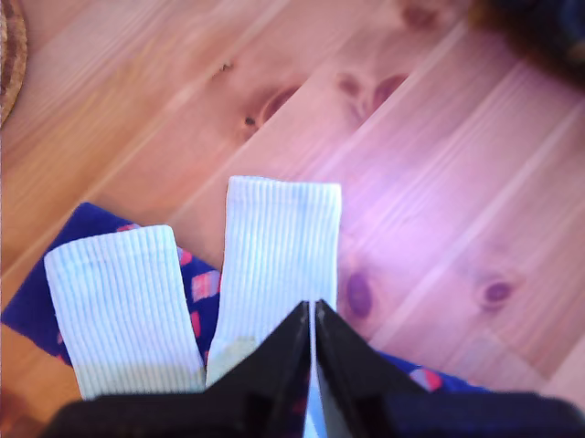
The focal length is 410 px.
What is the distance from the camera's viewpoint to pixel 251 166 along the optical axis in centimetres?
26.3

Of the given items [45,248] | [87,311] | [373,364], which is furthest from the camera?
[45,248]

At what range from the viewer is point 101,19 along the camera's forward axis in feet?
0.903

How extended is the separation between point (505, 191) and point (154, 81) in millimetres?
236

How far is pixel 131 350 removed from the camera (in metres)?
0.222

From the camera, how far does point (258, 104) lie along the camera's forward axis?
10.60 inches

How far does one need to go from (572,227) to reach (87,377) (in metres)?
0.298

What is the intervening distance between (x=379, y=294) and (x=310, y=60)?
15.9 cm

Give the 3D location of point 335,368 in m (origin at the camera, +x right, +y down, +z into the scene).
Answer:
(0.008, 0.032, 0.091)

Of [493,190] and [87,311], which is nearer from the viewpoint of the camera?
[87,311]

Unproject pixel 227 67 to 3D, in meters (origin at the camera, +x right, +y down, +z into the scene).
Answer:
(-0.047, -0.103, 0.273)

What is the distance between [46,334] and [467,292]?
0.244 m

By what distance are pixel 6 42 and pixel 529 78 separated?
33.5 cm

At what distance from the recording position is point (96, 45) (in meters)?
0.272

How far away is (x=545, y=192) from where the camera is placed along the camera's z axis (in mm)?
265

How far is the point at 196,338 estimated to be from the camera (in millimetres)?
232

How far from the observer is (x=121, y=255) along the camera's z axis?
0.223 m

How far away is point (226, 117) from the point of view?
0.267 meters

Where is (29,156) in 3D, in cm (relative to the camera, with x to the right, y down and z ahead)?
(-16.9, -4.2, 26.0)

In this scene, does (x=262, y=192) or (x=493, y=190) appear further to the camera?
(x=493, y=190)

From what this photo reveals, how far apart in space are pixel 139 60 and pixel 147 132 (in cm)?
5.0

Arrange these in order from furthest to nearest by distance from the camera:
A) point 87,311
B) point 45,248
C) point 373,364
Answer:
1. point 45,248
2. point 87,311
3. point 373,364
